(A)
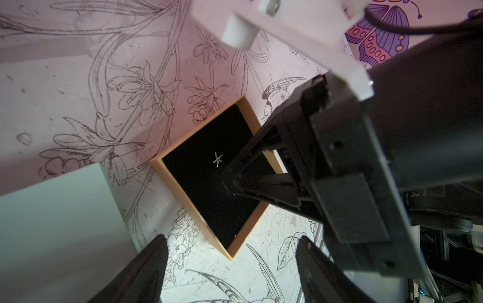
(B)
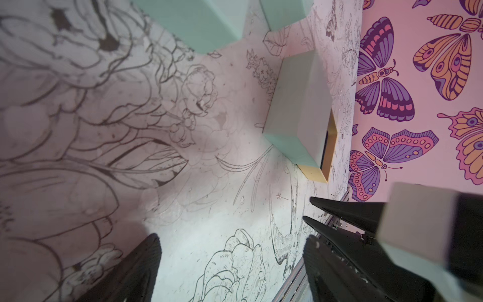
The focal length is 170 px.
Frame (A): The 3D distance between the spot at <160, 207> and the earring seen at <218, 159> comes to 5.7 centimetres.
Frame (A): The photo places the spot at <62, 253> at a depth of 7.3 centimetres.
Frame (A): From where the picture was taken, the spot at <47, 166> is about 9.7 centimetres away.
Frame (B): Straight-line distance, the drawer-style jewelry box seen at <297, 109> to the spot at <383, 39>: 67.5 centimetres.
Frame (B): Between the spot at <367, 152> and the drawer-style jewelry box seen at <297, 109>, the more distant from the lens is the spot at <367, 152>.
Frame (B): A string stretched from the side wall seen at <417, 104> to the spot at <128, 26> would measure 76.7 centimetres.
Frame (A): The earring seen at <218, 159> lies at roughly 15.0 centimetres from the camera.
